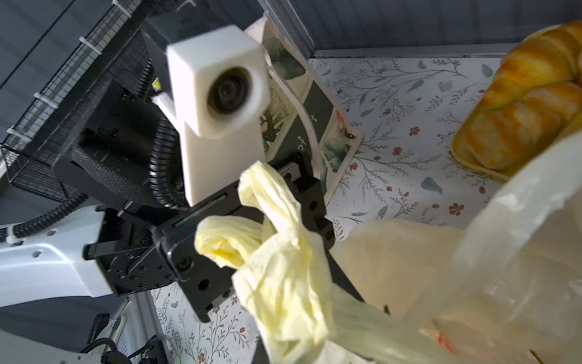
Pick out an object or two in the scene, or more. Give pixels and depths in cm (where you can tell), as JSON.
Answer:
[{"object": "bag", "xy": [537, 260]}, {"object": "tote", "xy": [310, 113], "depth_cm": 40.7}]

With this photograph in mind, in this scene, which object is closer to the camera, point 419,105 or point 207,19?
point 207,19

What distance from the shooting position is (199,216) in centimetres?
13.9

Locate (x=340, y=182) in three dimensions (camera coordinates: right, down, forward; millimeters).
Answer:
(86, 0, 482)

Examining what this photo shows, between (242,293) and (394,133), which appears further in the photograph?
(394,133)

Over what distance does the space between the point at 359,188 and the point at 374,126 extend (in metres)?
0.120

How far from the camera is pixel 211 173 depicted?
139 millimetres

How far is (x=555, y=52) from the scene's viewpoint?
32.5 centimetres

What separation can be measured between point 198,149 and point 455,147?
370mm

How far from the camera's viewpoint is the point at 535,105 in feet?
1.023

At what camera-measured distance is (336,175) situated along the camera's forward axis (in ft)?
1.593

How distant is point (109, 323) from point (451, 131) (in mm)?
860

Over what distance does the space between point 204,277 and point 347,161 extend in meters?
0.387

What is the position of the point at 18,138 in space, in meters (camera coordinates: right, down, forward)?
(-0.492, -0.074, 0.473)

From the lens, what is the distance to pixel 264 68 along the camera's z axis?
104 mm

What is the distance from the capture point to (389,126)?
0.479m

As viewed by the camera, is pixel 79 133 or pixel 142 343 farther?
pixel 142 343

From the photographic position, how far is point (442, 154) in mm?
400
